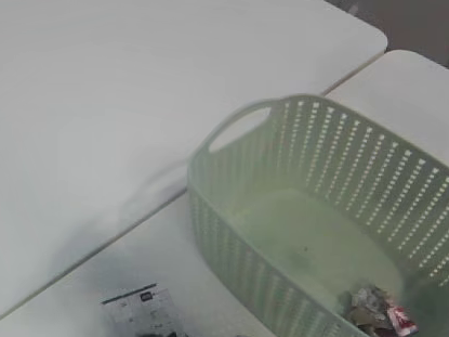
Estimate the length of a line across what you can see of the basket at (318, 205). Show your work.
Physical size ≈ 17.0 cm
Opposite edges: (269, 328), (416, 148)
Size in pixels = √((416 − 269)² + (328 − 148)²) = 232 px
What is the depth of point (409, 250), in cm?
43.1
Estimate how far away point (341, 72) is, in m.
0.60
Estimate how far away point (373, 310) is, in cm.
38.0
